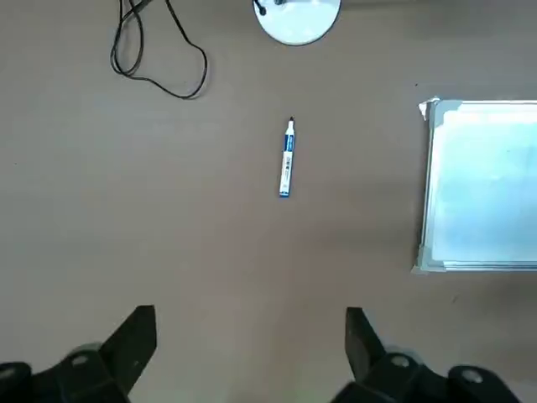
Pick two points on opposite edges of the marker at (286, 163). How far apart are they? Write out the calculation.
Real span ≈ 13.8 cm
Edge pixels: (284, 197), (291, 116)
Apparent span = √((291 - 284)² + (197 - 116)²) = 81 px
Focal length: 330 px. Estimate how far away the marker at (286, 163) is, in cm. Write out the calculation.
Distance = focal length · real span / apparent span = 330 · 13.8 / 81 = 56.2 cm
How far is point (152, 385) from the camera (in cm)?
64.4
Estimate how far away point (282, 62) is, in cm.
54.1
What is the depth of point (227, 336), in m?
0.622
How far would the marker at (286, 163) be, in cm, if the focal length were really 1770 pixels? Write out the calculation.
Distance = focal length · real span / apparent span = 1770 · 13.8 / 81 = 301.6 cm
